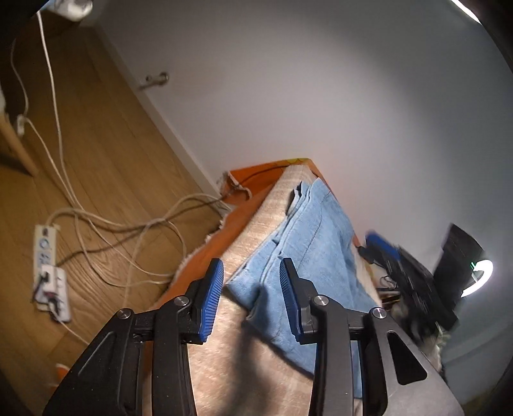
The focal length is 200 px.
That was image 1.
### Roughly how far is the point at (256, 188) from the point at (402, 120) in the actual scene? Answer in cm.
42.3

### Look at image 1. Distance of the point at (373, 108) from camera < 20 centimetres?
No.

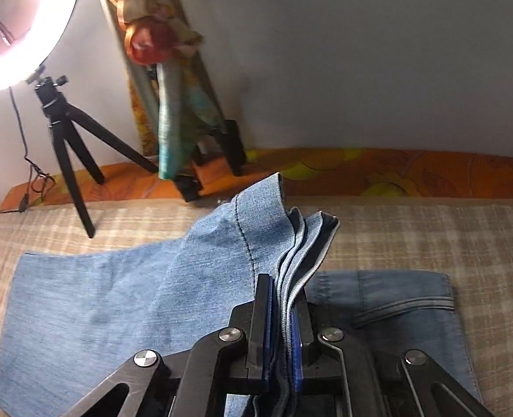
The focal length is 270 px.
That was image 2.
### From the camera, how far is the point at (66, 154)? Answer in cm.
27.5

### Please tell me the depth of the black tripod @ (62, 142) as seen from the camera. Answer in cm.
26.9

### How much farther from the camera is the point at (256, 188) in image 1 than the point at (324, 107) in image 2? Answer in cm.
24.3

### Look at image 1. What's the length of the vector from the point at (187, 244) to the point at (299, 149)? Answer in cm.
38.7

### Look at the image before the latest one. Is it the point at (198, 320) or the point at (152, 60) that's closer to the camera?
point at (198, 320)

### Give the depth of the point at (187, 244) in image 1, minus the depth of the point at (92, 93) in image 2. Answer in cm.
21.0

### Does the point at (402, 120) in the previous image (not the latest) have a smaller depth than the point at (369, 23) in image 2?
No.

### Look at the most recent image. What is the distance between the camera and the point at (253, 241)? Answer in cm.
12.7

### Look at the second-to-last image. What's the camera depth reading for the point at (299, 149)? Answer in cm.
45.7

